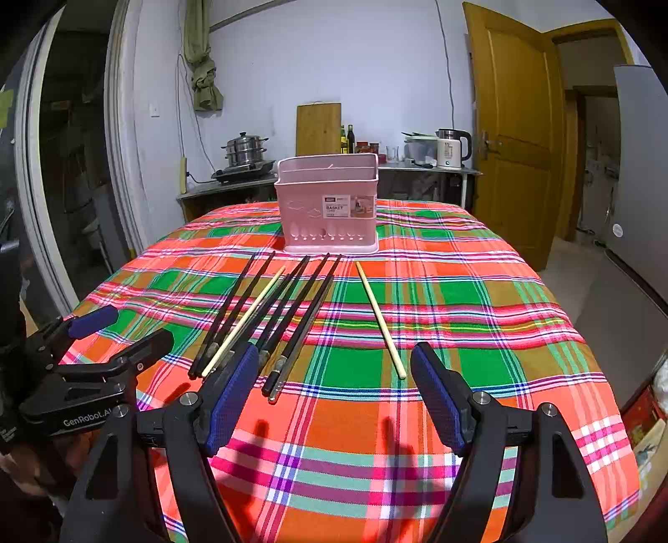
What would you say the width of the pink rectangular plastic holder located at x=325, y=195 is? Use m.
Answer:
About 0.138 metres, judging by the image.
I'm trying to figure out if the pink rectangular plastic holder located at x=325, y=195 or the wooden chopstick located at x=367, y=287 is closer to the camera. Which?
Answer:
Should be the wooden chopstick.
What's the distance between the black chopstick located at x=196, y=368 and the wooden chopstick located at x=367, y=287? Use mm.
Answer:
I get 198 millimetres.
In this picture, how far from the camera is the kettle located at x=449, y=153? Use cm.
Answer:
It's 118.6 centimetres away.
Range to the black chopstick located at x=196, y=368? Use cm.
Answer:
Estimated at 19.4 centimetres.
